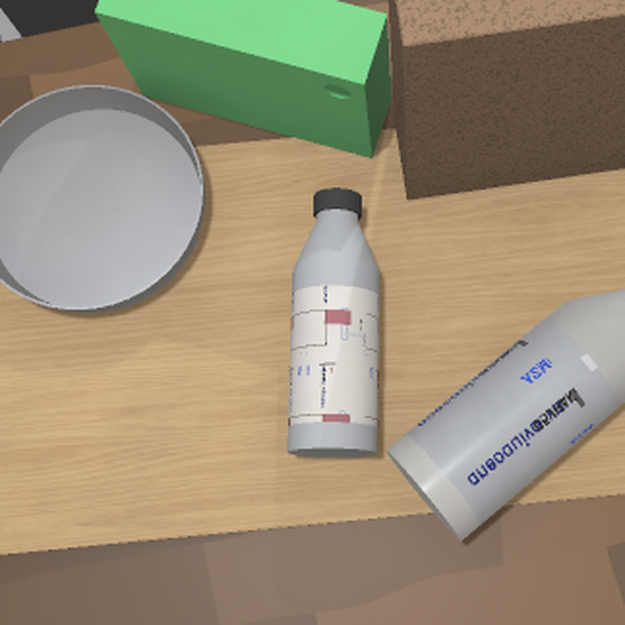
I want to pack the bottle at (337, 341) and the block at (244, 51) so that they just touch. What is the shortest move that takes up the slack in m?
0.036
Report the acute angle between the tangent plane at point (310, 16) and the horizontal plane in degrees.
0
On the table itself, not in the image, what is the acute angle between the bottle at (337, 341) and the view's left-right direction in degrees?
89
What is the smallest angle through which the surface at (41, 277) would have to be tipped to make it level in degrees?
0
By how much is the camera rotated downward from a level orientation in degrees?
75
